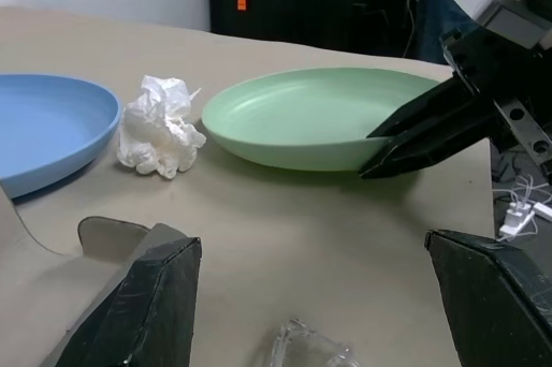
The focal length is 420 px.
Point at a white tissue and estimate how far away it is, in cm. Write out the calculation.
Position in the image: (158, 140)
Opposite edges: (155, 170), (172, 79)
Size in pixels = √((172 − 155)² + (170 − 79)²) = 93 px
Real size ≈ 5.9 cm
Distance = focal length × real size ÷ size in pixels = 420 × 5.9 ÷ 93 = 26.6 cm
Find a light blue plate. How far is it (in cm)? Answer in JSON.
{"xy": [46, 111], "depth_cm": 33.0}
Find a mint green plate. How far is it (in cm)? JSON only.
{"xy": [306, 119], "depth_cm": 34.5}
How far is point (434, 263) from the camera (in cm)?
10.2
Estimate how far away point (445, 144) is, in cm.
21.9
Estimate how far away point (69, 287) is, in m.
0.185
